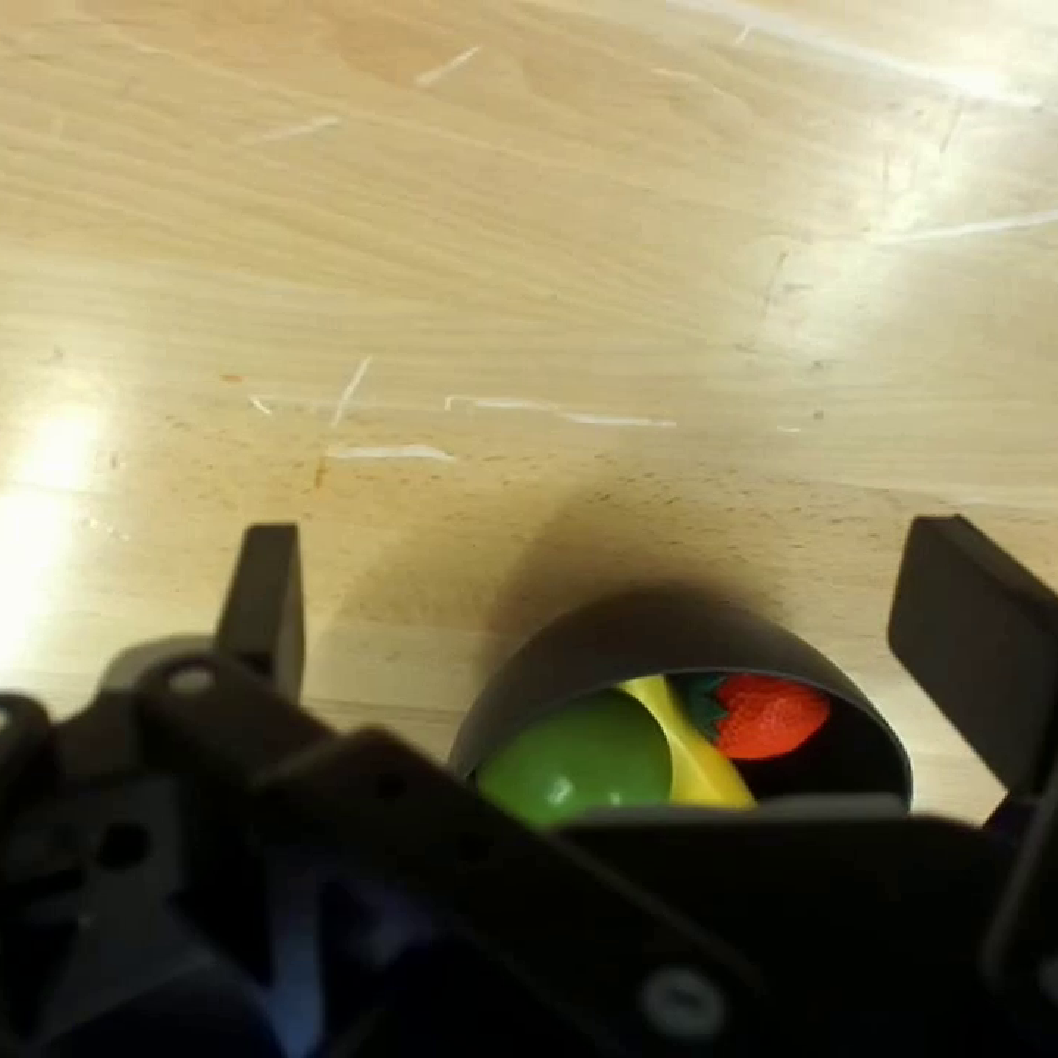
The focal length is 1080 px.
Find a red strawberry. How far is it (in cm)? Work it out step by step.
Location: (773, 707)
Endpoints: (723, 717), (828, 717)
Apparent size = 828 - 723 = 105 px
Actual size: about 3.9 cm
Distance = focal length * actual size / apparent size = 1080 * 3.9 / 105 = 40.1 cm
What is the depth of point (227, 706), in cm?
10.5
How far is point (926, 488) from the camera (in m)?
0.38
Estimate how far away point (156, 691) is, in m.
0.11
